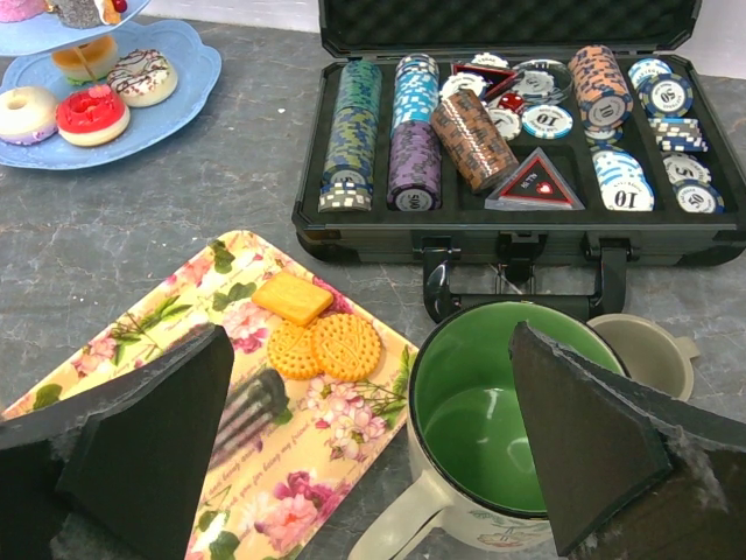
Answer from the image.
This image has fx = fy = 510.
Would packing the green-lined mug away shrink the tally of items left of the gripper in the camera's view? No
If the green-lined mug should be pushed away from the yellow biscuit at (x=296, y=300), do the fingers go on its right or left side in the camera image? Left
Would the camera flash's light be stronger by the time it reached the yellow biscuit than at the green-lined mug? No
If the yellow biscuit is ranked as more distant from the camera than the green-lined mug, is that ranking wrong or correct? Correct
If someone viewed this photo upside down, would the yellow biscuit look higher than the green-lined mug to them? No
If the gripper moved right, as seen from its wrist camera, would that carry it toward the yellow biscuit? No
